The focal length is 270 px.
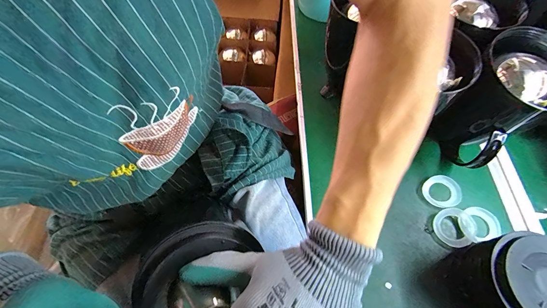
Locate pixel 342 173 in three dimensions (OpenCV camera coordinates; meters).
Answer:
(0.056, 0.015, 0.221)

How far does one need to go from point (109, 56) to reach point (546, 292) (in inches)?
19.40

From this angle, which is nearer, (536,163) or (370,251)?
(370,251)

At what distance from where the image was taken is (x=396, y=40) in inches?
7.76

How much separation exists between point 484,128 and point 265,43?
78.5 cm

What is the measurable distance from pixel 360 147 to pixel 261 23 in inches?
37.46

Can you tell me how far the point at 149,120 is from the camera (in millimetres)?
224

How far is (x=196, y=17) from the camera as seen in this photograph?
18.6 centimetres

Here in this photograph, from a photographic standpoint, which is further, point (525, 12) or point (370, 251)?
point (525, 12)

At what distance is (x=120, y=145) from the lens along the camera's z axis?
240 mm

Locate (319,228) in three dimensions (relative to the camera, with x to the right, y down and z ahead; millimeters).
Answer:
(37, 61, 223)

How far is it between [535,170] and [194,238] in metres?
0.636

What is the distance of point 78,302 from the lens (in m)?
0.206

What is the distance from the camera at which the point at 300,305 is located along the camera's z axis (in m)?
0.191

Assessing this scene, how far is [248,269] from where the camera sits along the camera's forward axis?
0.742 ft

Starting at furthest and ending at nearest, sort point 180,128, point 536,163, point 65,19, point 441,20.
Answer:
point 536,163
point 180,128
point 441,20
point 65,19

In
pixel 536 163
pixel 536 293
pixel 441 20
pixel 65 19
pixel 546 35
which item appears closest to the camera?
pixel 65 19

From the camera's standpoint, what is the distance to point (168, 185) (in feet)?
1.203

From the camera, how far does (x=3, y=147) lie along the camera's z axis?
0.172m

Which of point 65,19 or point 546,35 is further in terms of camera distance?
point 546,35

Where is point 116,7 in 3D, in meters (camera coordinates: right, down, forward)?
(-0.086, -0.081, 0.150)

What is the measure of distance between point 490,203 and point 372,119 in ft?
1.303

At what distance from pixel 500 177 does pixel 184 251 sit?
53.9cm
